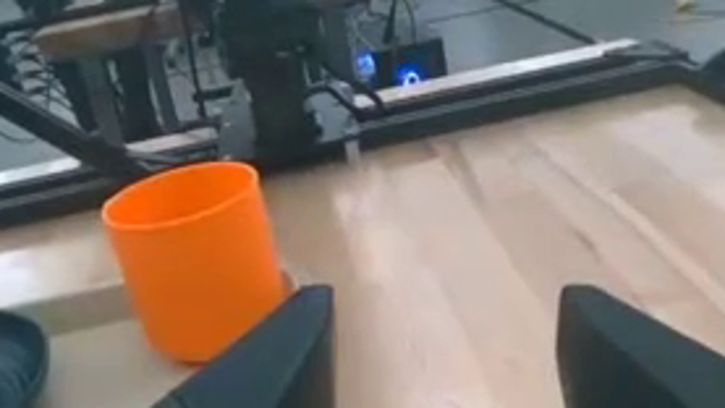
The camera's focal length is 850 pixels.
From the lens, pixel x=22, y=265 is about sixty-seven centimetres away.
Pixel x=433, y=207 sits sixty-three centimetres from the camera.
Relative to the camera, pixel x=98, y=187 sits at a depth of seventy-five centimetres.
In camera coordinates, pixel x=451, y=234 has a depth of fifty-eight centimetres.
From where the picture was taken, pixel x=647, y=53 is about eighty-two centimetres away.
